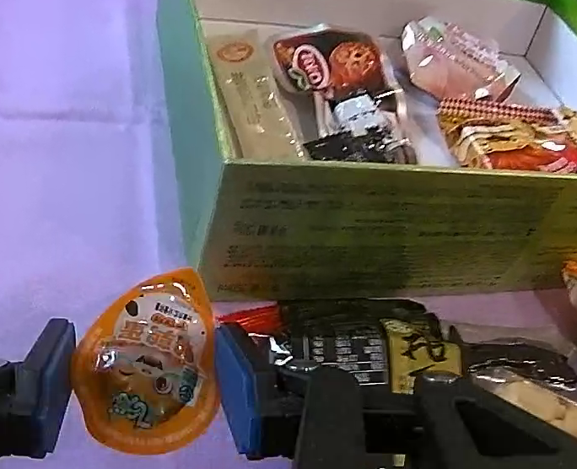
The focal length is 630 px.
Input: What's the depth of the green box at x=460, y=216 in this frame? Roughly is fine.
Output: 220 millimetres, roughly.
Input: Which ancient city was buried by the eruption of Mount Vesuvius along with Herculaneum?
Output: Pompeii
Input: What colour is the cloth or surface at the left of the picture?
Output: Pale purple
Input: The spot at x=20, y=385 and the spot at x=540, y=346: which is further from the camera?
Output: The spot at x=540, y=346 is the more distant one.
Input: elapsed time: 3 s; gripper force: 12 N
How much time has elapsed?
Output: The elapsed time is 3 seconds.
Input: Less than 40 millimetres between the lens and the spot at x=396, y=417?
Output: No
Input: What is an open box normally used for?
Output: It is normally used for holding and storing things.
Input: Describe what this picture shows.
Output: A gripper is around a small orange-edged packet, next to an open green box holding packaged items, with more packets lying in front of it.
